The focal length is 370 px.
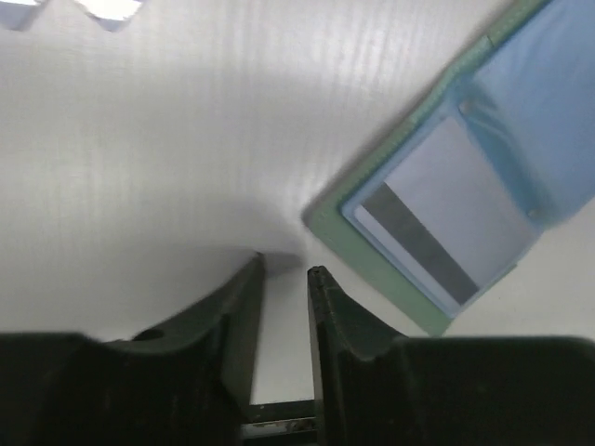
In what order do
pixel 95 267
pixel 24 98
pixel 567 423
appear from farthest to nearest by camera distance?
1. pixel 95 267
2. pixel 24 98
3. pixel 567 423

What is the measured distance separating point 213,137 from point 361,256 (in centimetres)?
8.0

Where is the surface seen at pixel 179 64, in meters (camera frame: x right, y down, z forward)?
(-0.039, -0.053, 0.118)

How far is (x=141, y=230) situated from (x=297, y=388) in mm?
112

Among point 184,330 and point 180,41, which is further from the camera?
point 180,41

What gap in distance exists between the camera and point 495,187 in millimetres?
165

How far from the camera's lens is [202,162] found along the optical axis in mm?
131

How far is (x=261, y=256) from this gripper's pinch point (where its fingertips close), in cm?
1.2

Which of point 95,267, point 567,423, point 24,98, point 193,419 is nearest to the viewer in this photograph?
point 567,423

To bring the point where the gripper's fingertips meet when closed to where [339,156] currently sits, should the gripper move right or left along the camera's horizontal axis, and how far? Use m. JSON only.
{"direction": "right", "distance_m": 0.022}

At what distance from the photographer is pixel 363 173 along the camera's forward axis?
0.144 metres

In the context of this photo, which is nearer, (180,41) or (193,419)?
(193,419)

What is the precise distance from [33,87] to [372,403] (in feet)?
0.422

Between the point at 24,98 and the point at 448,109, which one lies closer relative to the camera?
the point at 24,98

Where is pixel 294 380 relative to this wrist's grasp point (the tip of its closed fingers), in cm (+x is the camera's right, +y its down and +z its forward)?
(0.4, 5.8, 3.3)

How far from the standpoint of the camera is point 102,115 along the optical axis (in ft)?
0.384

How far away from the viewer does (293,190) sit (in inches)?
5.68

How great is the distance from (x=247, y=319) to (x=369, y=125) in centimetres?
8.6

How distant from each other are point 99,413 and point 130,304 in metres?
0.116

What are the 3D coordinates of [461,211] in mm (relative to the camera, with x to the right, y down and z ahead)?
(74, -7, 166)

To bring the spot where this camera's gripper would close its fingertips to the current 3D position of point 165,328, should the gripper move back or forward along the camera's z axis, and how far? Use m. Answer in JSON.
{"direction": "back", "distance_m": 0.066}

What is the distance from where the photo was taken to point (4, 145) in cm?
11.3

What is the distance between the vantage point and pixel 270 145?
0.444 ft

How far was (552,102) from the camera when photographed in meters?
0.148

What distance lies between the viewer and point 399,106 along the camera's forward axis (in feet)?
0.470

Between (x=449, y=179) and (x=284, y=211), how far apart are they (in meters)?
0.074

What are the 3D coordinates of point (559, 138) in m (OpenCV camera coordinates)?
(0.113, -0.039, 0.157)
